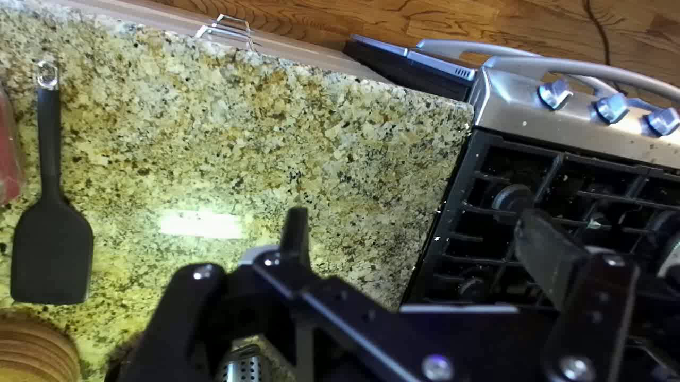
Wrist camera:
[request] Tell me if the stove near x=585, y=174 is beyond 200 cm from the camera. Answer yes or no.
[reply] no
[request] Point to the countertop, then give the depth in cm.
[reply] x=319, y=159, 60 cm
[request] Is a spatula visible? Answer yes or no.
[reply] yes
